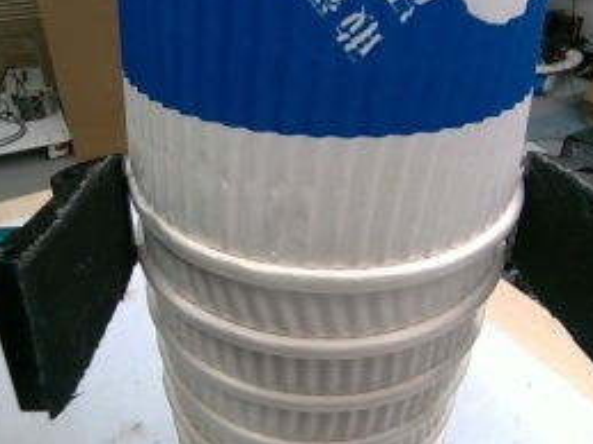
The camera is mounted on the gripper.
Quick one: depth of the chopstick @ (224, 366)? I don't see the chopstick anywhere in the frame.
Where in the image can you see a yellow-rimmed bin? I don't see a yellow-rimmed bin.
